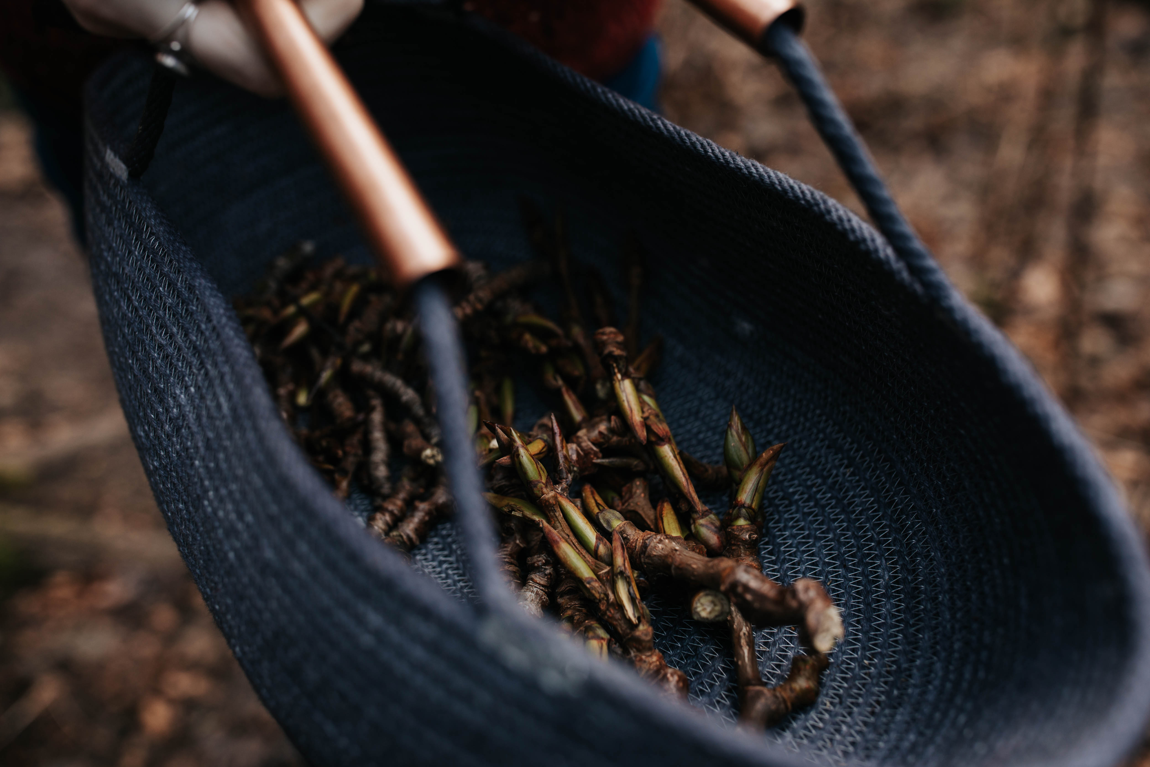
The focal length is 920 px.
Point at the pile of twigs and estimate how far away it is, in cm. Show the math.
Position in the image: (586, 445)
Edge pixels: (269, 275), (830, 647)
Apparent size = √((830 − 269)² + (647 − 275)²) = 673 px
True size ≈ 21.0 cm
Depth = focal length × true size ÷ apparent size = 920 × 21.0 ÷ 673 = 28.7 cm
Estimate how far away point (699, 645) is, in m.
0.254
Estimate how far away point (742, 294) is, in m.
0.301
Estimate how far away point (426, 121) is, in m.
0.375
